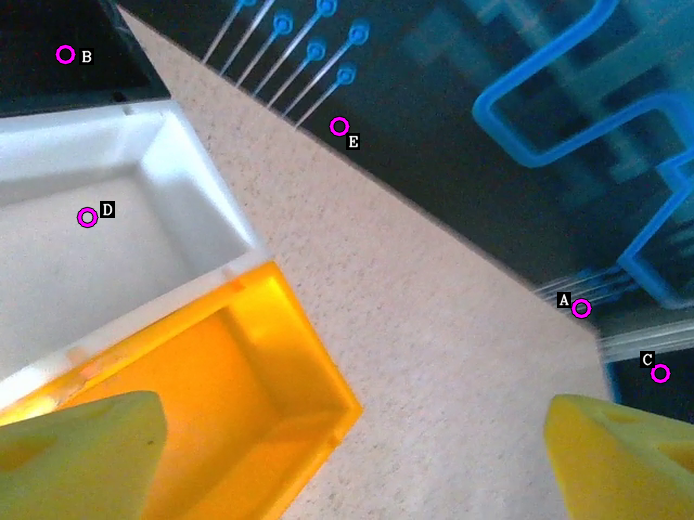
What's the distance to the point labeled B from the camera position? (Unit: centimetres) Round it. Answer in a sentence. The depth of the point labeled B is 29 centimetres.
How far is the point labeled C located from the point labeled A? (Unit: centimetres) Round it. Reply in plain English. Straight-line distance, the point labeled C to the point labeled A: 21 centimetres.
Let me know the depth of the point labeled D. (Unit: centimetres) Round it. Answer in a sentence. Judging by eye, the point labeled D is 29 centimetres from the camera.
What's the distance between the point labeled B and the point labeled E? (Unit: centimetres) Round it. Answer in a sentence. The vector from the point labeled B to the point labeled E has a length of 26 centimetres.
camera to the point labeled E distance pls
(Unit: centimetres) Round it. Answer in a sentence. Relative to the camera, the point labeled E sits at a depth of 46 centimetres.
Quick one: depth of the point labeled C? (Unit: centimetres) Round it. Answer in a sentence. Relative to the camera, the point labeled C sits at a depth of 79 centimetres.
